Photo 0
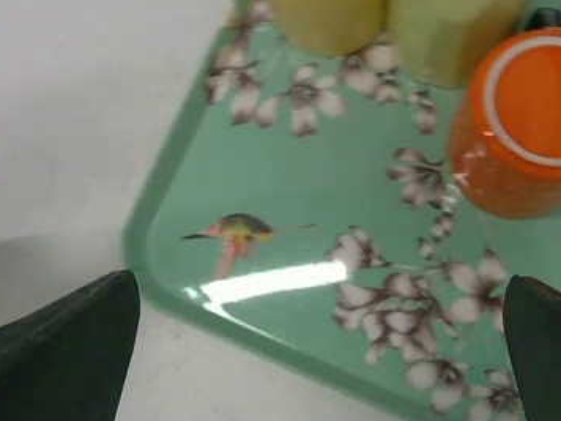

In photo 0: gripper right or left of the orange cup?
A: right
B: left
B

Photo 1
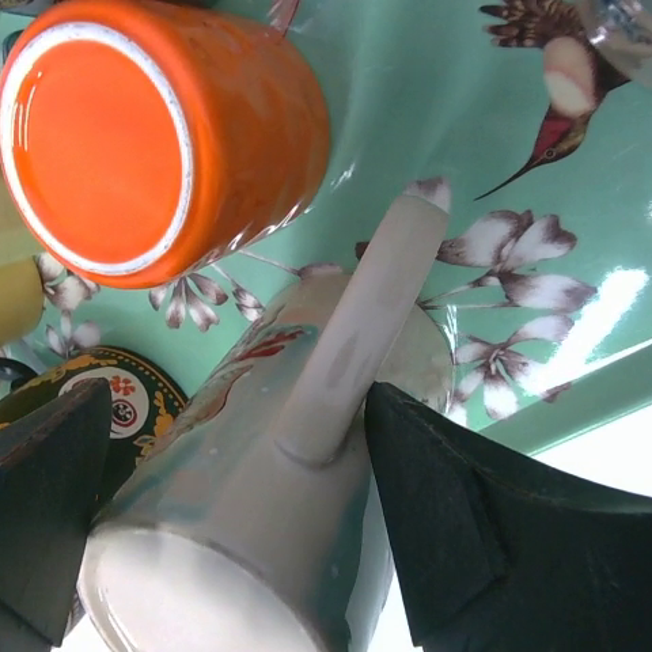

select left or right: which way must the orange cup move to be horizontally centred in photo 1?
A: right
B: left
A

